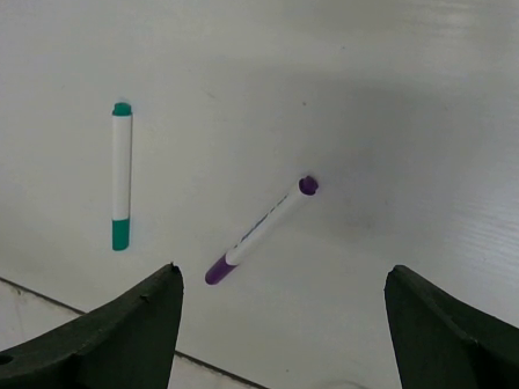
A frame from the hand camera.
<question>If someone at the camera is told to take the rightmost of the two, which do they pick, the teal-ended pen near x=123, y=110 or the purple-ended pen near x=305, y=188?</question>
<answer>the purple-ended pen</answer>
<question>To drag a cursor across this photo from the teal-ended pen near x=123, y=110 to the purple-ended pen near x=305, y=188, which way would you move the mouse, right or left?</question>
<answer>right</answer>
